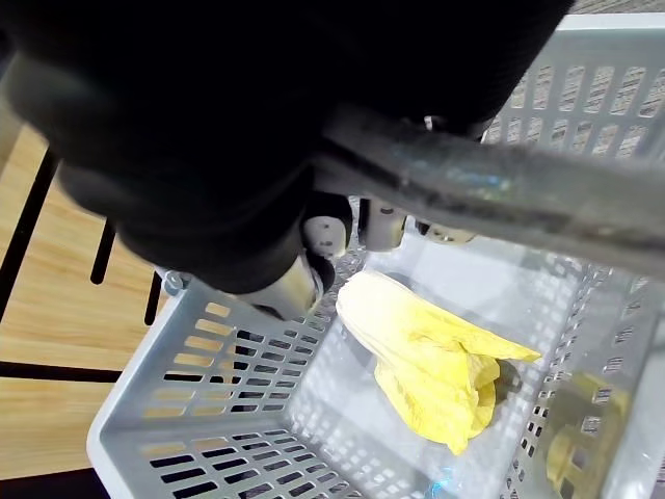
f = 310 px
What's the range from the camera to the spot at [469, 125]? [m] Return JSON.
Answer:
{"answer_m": 0.071}
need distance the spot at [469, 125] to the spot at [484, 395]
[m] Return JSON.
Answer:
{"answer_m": 0.265}
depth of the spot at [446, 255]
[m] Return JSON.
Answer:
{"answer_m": 0.340}
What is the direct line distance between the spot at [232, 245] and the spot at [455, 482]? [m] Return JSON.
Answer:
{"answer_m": 0.321}
